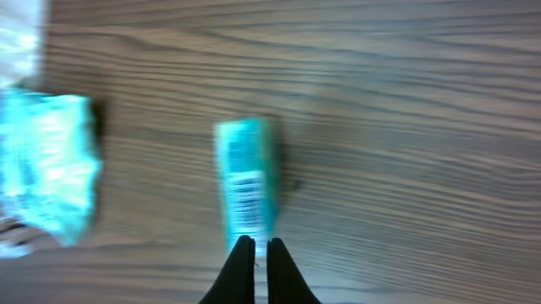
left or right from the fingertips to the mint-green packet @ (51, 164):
left
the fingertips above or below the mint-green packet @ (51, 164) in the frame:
below
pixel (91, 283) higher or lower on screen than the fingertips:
lower
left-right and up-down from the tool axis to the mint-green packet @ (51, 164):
16 centimetres left; 2 centimetres down
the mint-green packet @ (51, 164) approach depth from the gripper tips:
10 centimetres
